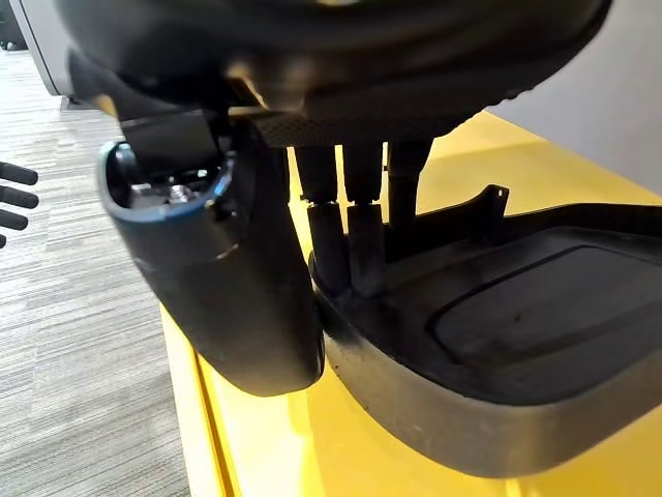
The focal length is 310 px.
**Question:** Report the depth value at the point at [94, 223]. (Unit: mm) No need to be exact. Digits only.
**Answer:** 1231

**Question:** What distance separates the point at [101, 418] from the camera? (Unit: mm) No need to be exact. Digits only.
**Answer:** 677

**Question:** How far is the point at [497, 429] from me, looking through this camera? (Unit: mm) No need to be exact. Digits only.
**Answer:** 68

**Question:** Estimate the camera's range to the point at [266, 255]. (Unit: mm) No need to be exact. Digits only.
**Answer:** 64

